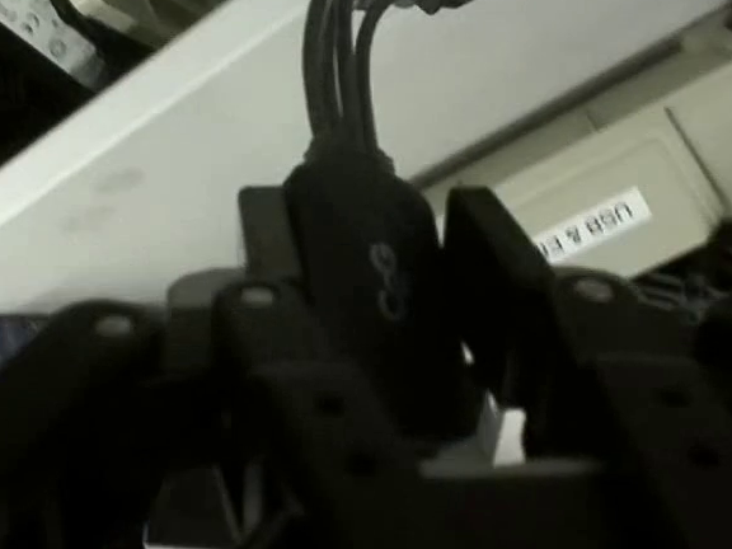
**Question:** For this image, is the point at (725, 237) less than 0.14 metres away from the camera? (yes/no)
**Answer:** No

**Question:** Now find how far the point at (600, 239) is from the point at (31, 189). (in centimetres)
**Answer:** Close to 18.8 centimetres.

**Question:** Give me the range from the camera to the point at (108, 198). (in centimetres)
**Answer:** 32.8 centimetres.

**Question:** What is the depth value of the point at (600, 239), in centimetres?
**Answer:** About 29.0 centimetres.

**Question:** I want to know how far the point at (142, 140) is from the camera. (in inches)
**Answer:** Close to 11.9 inches.

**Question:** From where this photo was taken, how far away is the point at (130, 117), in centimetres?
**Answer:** I'd estimate 29.4 centimetres.

